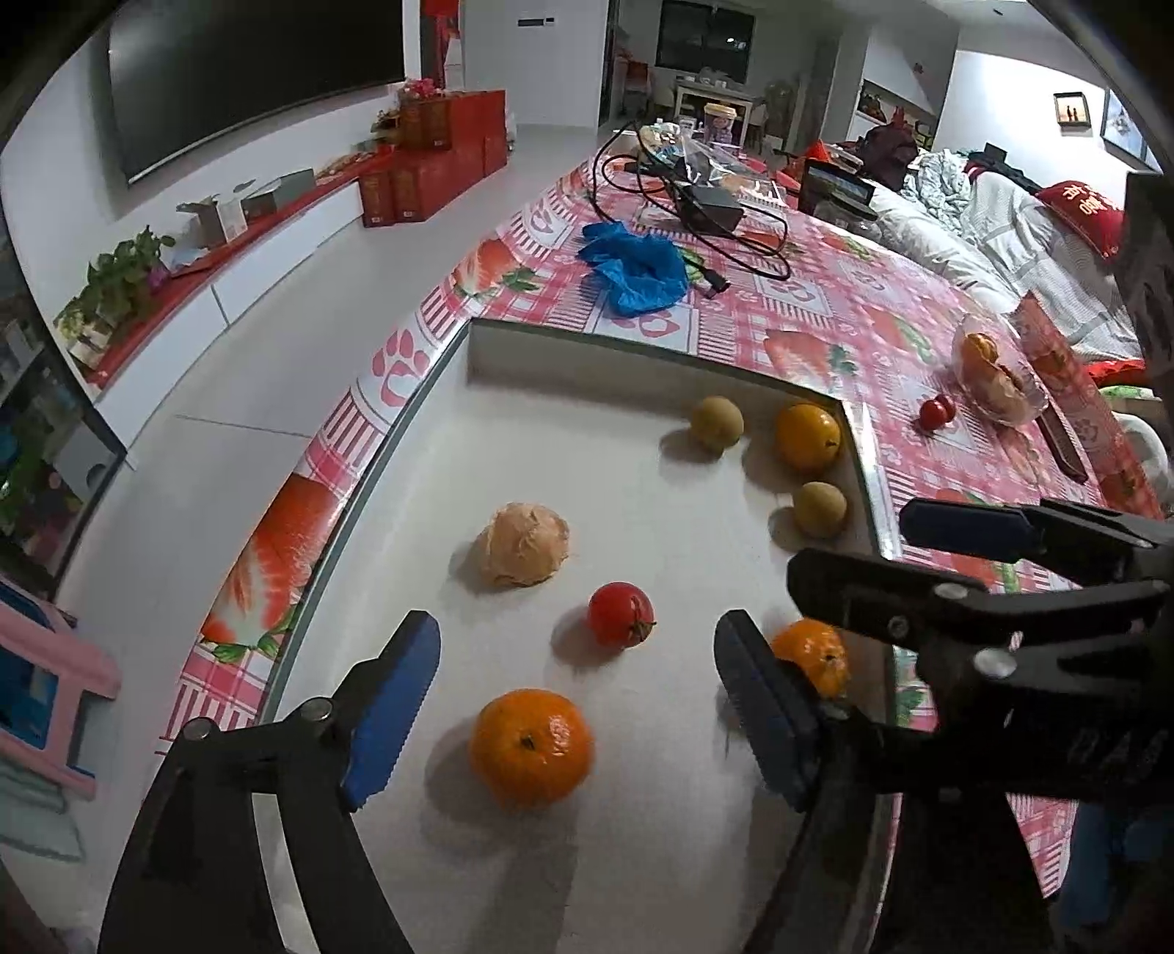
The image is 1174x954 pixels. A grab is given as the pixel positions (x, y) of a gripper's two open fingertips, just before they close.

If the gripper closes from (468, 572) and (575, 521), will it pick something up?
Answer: Yes

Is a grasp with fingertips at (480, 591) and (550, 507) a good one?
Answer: Yes

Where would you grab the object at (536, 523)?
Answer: [[462, 550], [592, 558]]

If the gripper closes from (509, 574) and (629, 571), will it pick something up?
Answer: No

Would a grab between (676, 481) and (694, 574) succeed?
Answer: No

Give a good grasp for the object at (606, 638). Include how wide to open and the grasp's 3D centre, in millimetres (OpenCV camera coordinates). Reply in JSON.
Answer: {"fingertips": [[560, 600], [672, 649]], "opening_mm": 45, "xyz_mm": [15, 45, 161]}

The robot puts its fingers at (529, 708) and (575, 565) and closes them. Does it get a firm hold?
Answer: No

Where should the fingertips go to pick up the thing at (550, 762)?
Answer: [[453, 787], [609, 710]]

